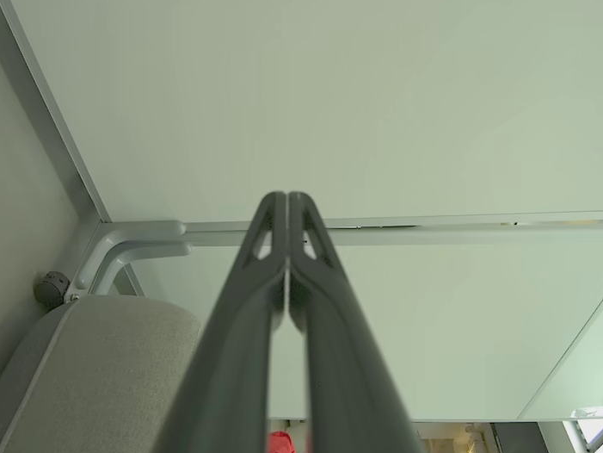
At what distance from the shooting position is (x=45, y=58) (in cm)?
61.9

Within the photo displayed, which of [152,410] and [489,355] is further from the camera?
[489,355]

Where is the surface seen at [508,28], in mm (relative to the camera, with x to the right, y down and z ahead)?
(300, -284, 595)

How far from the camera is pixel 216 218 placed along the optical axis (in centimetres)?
87.7

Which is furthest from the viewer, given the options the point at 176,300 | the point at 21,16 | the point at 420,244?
the point at 176,300

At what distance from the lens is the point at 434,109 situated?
695 mm

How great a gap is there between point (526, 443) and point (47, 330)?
14.032 feet

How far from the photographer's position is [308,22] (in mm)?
586

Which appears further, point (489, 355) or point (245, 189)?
point (489, 355)

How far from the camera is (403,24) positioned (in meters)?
0.59

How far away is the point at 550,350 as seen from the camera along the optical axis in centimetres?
123.5

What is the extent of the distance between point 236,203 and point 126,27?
0.39 meters

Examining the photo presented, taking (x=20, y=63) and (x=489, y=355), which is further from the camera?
(x=489, y=355)

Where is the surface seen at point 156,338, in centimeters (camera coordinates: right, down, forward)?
(-22.0, 17.1, 64.9)

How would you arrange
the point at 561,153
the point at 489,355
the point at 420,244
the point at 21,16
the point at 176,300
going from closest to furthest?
the point at 21,16 → the point at 561,153 → the point at 420,244 → the point at 176,300 → the point at 489,355

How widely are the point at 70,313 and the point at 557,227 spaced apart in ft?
3.06

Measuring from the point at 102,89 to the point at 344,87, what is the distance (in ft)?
1.31

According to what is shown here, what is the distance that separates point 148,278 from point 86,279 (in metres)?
0.22

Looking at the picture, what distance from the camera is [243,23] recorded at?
0.59 meters

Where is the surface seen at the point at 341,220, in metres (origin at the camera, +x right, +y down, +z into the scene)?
(0.084, -0.013, 0.883)

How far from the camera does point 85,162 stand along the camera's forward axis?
769 millimetres

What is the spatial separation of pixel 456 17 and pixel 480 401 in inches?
51.11

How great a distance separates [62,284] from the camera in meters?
0.76
